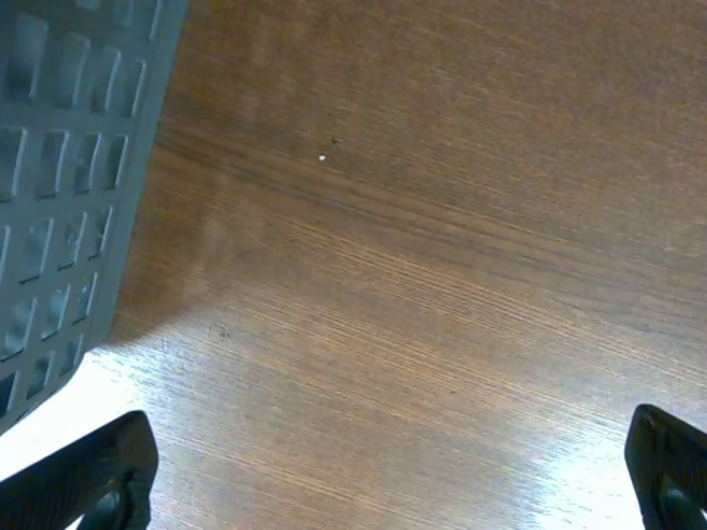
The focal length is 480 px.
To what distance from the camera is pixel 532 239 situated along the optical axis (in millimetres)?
263

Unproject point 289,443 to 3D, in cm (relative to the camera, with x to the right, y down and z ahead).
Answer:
(-4.1, 11.6, 31.3)

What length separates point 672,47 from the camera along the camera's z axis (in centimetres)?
23.3

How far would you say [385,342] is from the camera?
0.949ft

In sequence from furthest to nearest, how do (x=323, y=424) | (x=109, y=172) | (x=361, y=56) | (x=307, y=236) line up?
(x=323, y=424)
(x=307, y=236)
(x=361, y=56)
(x=109, y=172)

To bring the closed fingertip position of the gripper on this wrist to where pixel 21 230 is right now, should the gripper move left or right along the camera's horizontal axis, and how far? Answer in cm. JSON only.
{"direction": "left", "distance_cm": 13.4}

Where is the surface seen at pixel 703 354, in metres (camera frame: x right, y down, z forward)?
(0.202, 0.051, 0.257)

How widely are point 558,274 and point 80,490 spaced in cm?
24.6

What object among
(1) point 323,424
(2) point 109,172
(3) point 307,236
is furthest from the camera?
(1) point 323,424

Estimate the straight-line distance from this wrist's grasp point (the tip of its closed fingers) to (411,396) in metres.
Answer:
0.205

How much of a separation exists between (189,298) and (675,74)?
304 millimetres

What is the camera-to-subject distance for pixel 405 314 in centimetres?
28.4

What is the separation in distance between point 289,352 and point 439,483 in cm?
12.7

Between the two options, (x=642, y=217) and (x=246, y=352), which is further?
(x=246, y=352)

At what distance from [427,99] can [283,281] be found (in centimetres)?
13.5

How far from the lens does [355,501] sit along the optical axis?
0.312 m

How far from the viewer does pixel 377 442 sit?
0.991ft

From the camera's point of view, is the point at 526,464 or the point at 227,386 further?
the point at 227,386

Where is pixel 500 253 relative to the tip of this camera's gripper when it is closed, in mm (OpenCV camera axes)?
(77, -40, 173)

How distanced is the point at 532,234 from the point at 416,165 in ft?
0.251

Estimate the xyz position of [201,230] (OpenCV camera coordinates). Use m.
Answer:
(-0.091, -0.021, 0.297)

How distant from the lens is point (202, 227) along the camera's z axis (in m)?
0.296

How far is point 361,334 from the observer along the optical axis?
291mm

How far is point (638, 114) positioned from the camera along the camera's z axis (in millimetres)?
242

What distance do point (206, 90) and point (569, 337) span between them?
9.98 inches

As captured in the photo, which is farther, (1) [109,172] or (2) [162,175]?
(2) [162,175]

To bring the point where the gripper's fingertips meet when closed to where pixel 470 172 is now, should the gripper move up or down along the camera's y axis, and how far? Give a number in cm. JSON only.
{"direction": "up", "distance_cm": 8.5}
